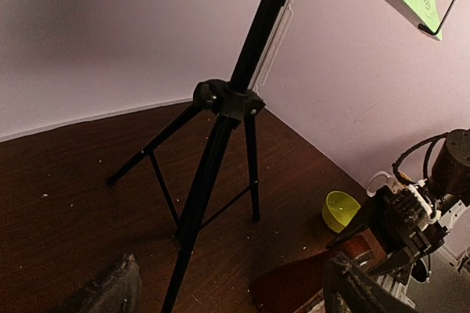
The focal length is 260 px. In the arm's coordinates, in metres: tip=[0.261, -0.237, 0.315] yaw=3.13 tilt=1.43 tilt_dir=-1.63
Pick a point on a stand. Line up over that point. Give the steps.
Stand: at (234, 103)
Going straight down, the gripper lands: below the image
Offset right in the image ≈ 0.005 m
Offset up in the image ≈ 0.168 m
Image right, in the arm's axes = (cos(yaw), sin(yaw)) = (cos(3.13), sin(3.13)) = (-1.000, 0.012)
Image up, in the arm's axes = (-sin(yaw), cos(yaw)) = (-0.012, -1.000)
Move = offset right · image right + offset up · image up = 0.005 · (-1.000, 0.012) + 0.168 · (-0.012, -1.000) = (-0.007, -0.168) m
Target = tip + move = (0.261, -0.237) + (-0.007, -0.168) = (0.254, -0.405) m
Distance to move = √((-0.007)² + (-0.168)²) = 0.168 m
Lined up before the move (within 0.02 m)? 0.168 ≥ 0.02, so no
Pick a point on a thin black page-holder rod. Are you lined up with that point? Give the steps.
Thin black page-holder rod: at (421, 26)
Going straight down, the gripper lands: below the image
Offset right in the image ≈ 0.164 m
Offset up in the image ≈ 0.189 m
Image right, in the arm's axes = (cos(yaw), sin(yaw)) = (cos(3.13), sin(3.13)) = (-1.000, 0.012)
Image up, in the arm's axes = (-sin(yaw), cos(yaw)) = (-0.012, -1.000)
Move = offset right · image right + offset up · image up = 0.164 · (-1.000, 0.012) + 0.189 · (-0.012, -1.000) = (-0.166, -0.187) m
Target = tip + move = (0.261, -0.237) + (-0.166, -0.187) = (0.095, -0.424) m
Distance to move = √((-0.166)² + (-0.187)²) = 0.250 m
Lined up (within 0.02 m)? 0.250 ≥ 0.02, so no
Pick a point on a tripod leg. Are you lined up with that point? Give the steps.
Tripod leg: at (124, 170)
Going straight down, the gripper lands: below the image
Offset right in the image ≈ -0.111 m
Offset up in the image ≈ 0.259 m
Image right, in the arm's axes = (cos(yaw), sin(yaw)) = (cos(3.13), sin(3.13)) = (-1.000, 0.012)
Image up, in the arm's axes = (-sin(yaw), cos(yaw)) = (-0.012, -1.000)
Move = offset right · image right + offset up · image up = -0.111 · (-1.000, 0.012) + 0.259 · (-0.012, -1.000) = (0.108, -0.260) m
Target = tip + move = (0.261, -0.237) + (0.108, -0.260) = (0.369, -0.497) m
Distance to move = √(0.108² + (-0.260)²) = 0.282 m
Lined up (within 0.02 m)? 0.282 ≥ 0.02, so no
